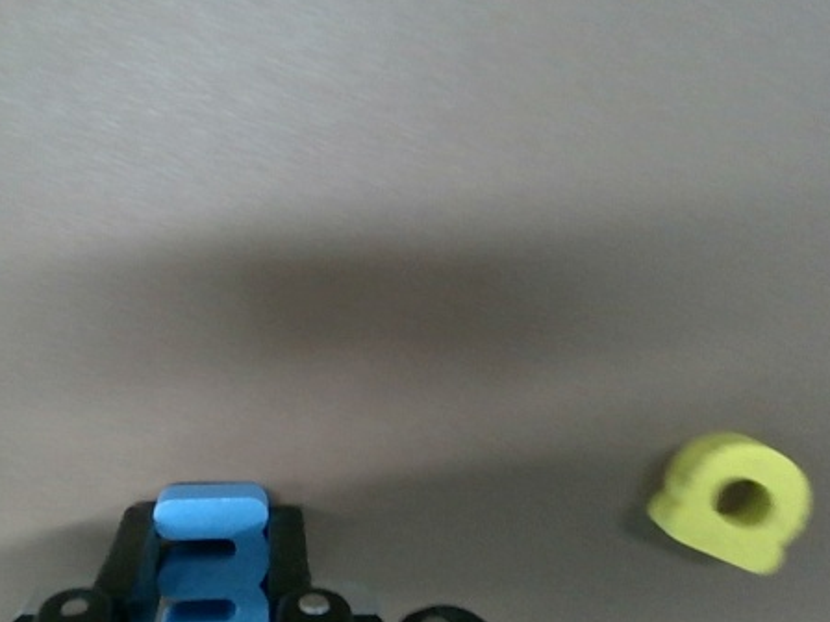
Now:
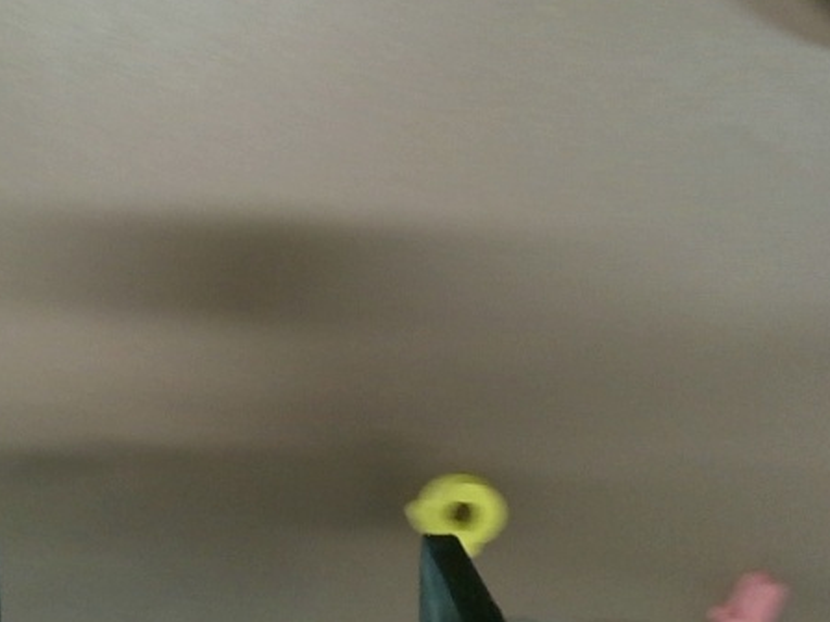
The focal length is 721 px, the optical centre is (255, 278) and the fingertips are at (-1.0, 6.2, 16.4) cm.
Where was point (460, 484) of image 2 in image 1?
[720, 451]
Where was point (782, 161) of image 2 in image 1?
out of view
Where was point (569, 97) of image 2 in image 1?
out of view
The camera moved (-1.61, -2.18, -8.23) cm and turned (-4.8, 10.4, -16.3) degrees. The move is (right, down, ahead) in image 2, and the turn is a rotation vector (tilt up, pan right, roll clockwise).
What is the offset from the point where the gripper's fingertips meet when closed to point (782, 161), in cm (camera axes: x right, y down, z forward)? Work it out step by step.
Same point in image 1: out of view, so can't triangulate
Estimated depth ≈ 22.9 cm
Right of the camera ≈ 17.0 cm
Down from the camera ≈ -3.8 cm
Offset = (right, down, depth) - fingertips = (17.0, -3.8, 22.9) - (-1.0, 6.2, 16.4) = (18.0, -10.0, 6.5) cm
Would the fingertips close on that exact spot? no
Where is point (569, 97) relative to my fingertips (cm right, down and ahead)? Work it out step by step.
Same point in image 1: out of view, so can't triangulate
Estimated depth ≈ 22.0 cm
Right of the camera = (x - centre x) × depth / focal length = (569 - 255) × 22.0 / 721 = 9.6 cm
Down from the camera = (y - centre y) × depth / focal length = (97 - 278) × 22.0 / 721 = -5.5 cm
Offset = (right, down, depth) - fingertips = (9.6, -5.5, 22.0) - (-1.0, 6.2, 16.4) = (10.6, -11.7, 5.6) cm
Would the fingertips close on that exact spot? no
